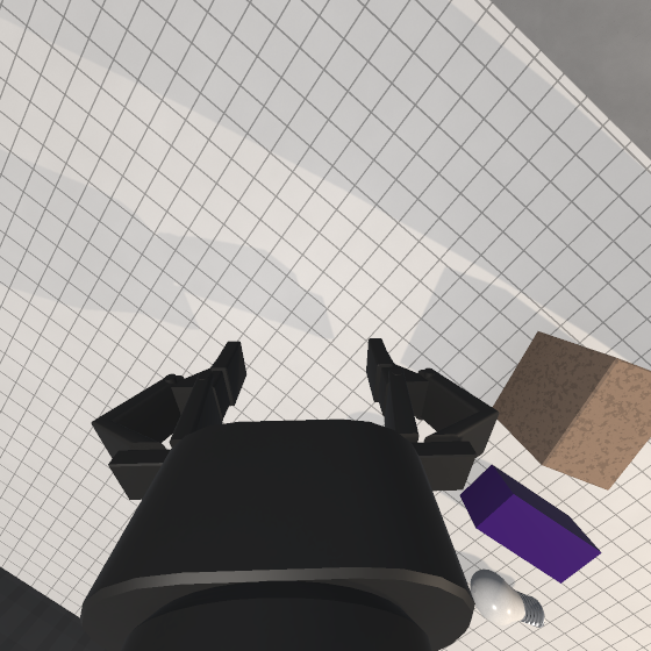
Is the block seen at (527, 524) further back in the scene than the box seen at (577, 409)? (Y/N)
Y.
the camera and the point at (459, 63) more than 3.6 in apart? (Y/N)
Y.
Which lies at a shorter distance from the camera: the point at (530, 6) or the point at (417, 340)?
The point at (417, 340).
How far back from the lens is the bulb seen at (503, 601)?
7.4 in.
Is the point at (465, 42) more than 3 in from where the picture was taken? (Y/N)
Y.
